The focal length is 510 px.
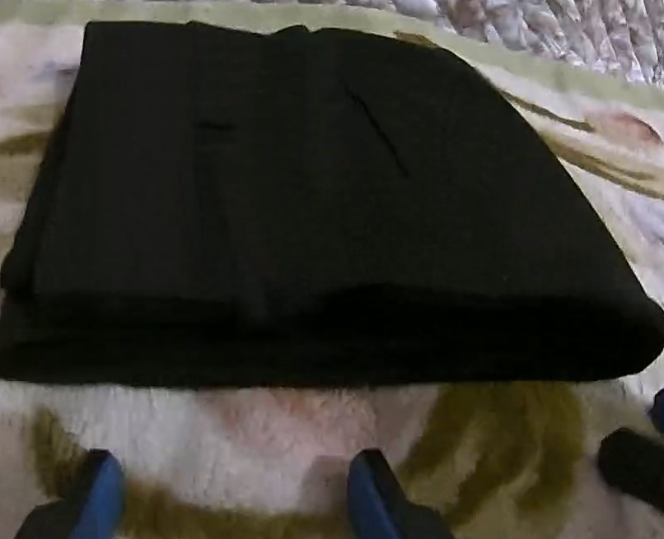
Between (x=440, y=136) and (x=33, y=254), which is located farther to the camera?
(x=440, y=136)

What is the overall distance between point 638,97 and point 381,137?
409 mm

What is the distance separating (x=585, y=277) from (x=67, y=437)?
0.156m

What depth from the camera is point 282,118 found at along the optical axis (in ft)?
0.603

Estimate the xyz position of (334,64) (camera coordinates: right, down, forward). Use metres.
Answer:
(0.004, -0.094, 0.222)

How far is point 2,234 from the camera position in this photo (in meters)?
0.151

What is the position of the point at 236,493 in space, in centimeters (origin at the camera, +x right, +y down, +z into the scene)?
(-2.2, 5.4, 11.2)

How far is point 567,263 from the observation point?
5.81 inches

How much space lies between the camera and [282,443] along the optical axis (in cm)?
12.5

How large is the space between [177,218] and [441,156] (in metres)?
0.095

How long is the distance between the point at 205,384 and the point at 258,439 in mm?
21

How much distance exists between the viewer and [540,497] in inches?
4.73

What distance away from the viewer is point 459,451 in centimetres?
12.8

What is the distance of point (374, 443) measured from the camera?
0.425 ft

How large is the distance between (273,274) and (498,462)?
79mm

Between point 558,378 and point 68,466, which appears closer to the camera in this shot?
point 68,466

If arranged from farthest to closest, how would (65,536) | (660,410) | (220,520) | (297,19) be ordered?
(297,19) → (660,410) → (220,520) → (65,536)

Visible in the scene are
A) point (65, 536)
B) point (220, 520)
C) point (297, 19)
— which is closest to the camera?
point (65, 536)

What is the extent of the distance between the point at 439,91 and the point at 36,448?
0.690ft

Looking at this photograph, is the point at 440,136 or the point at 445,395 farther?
the point at 440,136

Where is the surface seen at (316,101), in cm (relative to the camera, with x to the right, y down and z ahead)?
(-0.4, -6.7, 19.5)

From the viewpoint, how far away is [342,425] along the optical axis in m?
0.132

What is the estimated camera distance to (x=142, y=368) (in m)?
0.125
